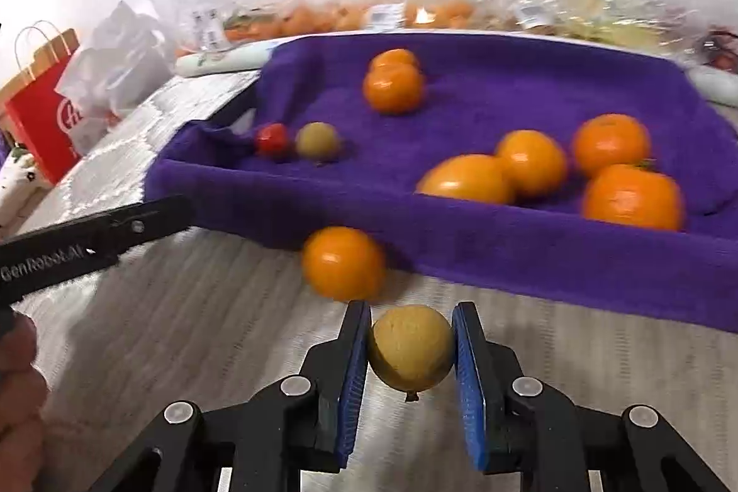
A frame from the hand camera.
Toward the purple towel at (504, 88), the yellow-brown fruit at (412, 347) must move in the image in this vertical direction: up.
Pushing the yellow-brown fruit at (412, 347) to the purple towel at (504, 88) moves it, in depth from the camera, farther
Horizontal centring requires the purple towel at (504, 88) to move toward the left.
